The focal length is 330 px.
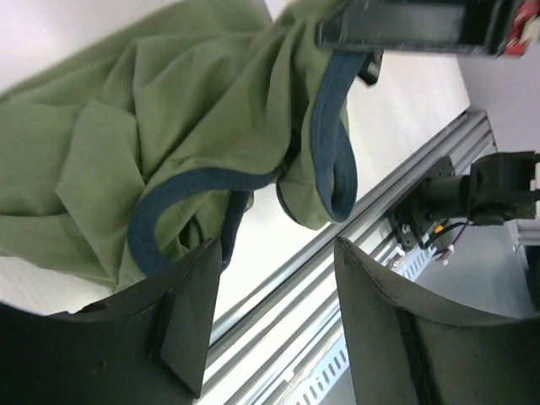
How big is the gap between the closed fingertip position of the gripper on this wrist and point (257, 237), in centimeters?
18.4

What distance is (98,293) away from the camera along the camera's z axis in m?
0.245

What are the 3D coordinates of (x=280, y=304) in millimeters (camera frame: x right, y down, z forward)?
(6, 105, 343)

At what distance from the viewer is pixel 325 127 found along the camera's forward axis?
0.188m

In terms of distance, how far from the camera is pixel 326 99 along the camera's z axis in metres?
0.181

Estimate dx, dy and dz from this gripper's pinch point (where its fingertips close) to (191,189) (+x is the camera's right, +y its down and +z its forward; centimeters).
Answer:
(-5.1, -2.8, 5.3)

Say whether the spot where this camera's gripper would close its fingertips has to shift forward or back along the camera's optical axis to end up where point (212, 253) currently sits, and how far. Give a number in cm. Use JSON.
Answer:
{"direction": "back", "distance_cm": 1.9}

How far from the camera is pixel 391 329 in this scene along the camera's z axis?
0.240 feet

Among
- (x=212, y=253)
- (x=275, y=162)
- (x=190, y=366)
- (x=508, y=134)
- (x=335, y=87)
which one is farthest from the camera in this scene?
(x=508, y=134)

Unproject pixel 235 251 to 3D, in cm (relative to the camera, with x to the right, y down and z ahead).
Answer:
(-3.7, 4.6, 31.6)

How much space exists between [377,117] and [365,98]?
0.033 m

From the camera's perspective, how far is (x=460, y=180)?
453 mm

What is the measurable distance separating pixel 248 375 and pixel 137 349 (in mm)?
286

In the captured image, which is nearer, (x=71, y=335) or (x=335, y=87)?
(x=71, y=335)

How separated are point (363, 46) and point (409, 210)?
354 millimetres

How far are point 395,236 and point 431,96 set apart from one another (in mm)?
264

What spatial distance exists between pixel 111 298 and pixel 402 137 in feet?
1.603

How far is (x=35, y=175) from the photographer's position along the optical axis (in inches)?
8.25

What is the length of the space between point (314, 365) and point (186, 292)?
0.316 metres

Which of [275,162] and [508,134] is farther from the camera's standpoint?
[508,134]

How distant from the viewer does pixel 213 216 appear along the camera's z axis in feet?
0.768

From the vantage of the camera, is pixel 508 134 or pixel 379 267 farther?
pixel 508 134

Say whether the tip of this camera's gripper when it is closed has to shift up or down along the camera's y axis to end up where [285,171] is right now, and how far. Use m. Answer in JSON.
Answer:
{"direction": "up", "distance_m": 0.040}

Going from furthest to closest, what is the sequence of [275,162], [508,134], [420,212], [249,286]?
1. [508,134]
2. [420,212]
3. [249,286]
4. [275,162]

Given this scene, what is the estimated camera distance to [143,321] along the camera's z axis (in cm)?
6.6

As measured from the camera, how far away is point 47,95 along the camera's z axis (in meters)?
0.226

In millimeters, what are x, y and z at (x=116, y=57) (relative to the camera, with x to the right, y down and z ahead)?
(-123, -113, 254)
